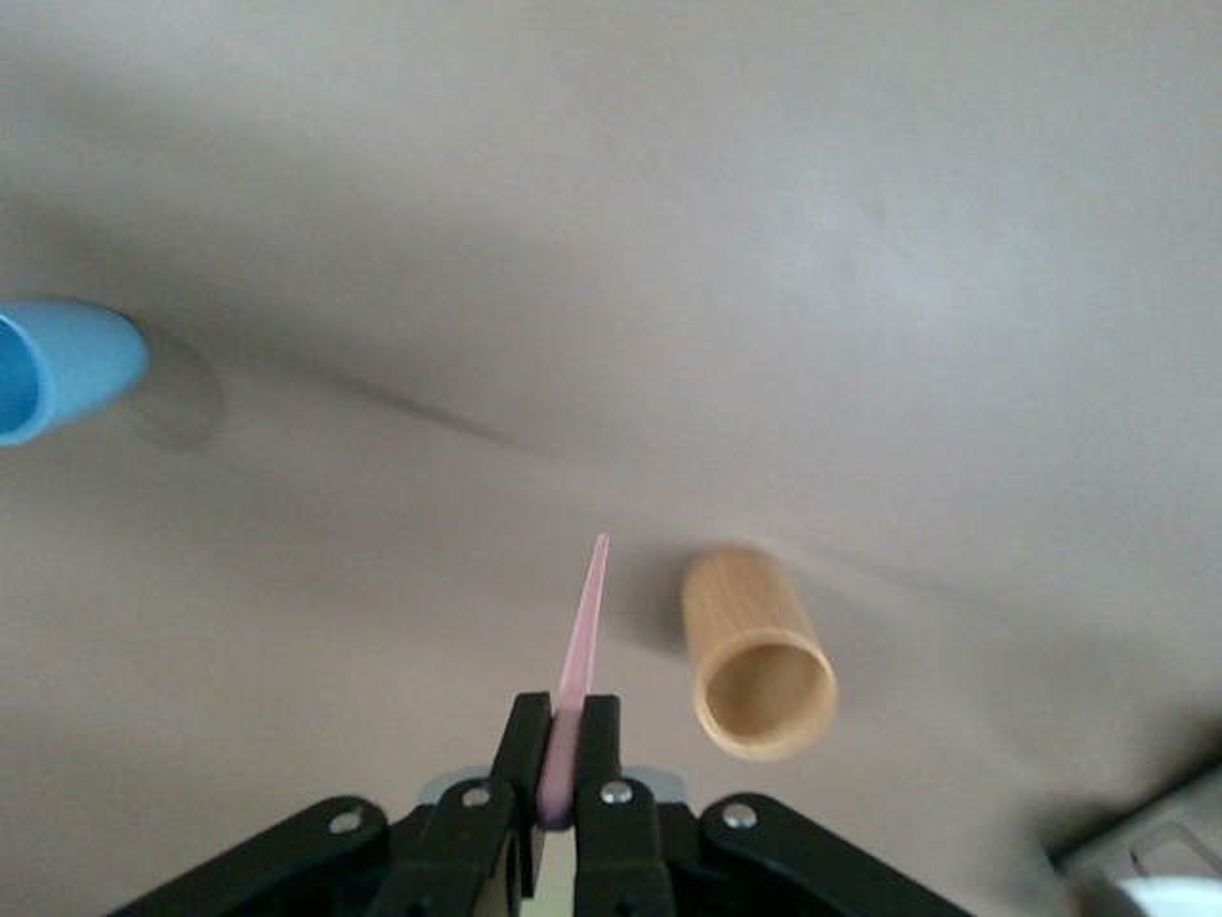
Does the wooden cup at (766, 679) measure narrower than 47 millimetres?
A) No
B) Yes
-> A
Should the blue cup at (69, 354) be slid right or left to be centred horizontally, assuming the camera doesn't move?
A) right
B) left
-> A
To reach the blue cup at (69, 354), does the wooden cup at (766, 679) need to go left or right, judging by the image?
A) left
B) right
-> A
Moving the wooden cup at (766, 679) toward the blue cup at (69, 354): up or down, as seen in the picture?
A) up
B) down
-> A
